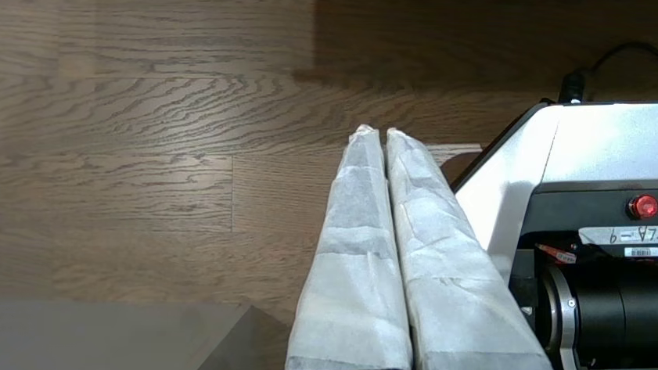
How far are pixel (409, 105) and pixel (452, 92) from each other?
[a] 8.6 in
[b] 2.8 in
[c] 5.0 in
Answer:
[b]
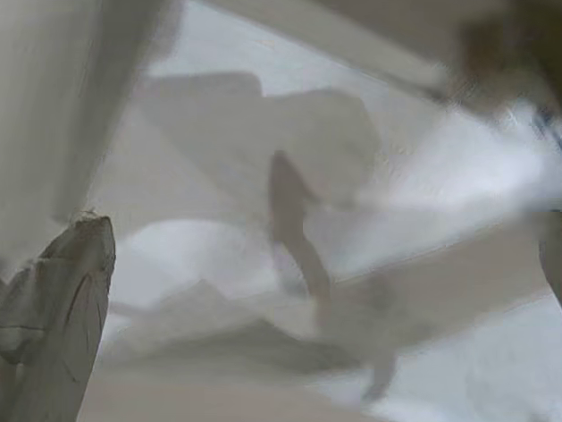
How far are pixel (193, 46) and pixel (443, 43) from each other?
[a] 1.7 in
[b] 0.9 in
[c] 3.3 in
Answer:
[c]
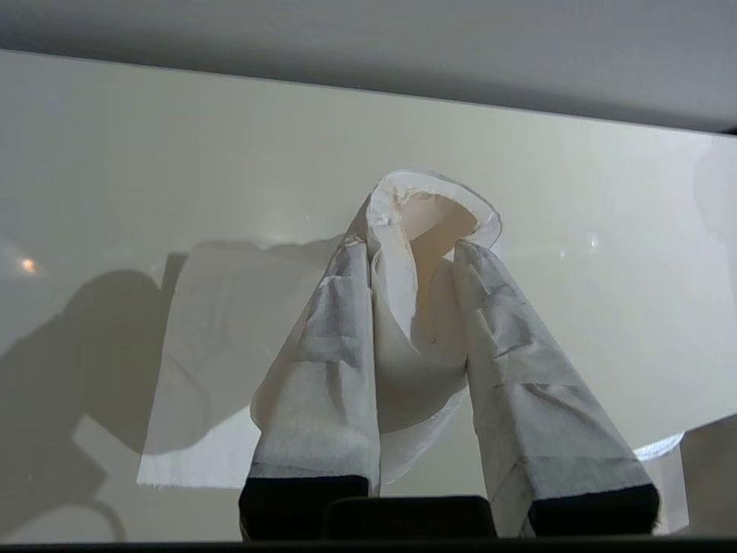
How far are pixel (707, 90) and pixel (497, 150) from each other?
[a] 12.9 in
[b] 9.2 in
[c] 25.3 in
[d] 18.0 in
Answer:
[b]
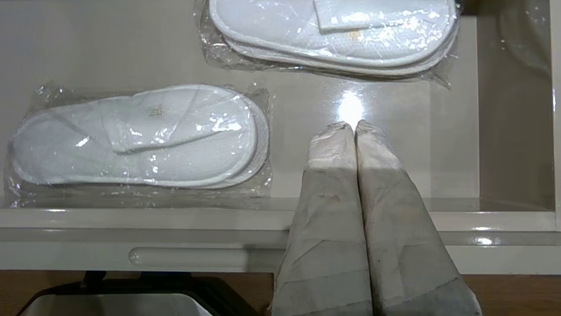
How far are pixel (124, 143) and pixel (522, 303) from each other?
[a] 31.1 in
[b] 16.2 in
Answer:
[a]
